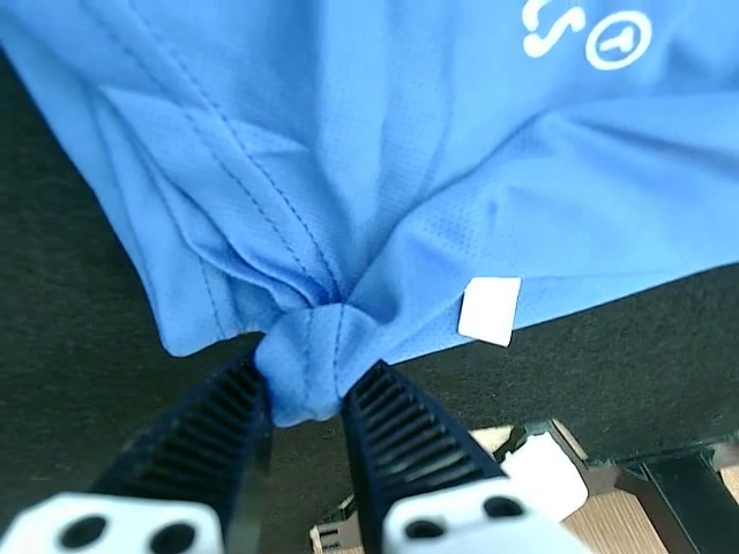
What's the range from the camera to pixel (311, 35)? -> 0.097m
Does pixel (281, 237) appear closer to the camera than pixel (478, 515) in this picture? Yes or no? -> no
Which has the larger depth value, pixel (431, 360) or pixel (223, 417)? -> pixel (431, 360)
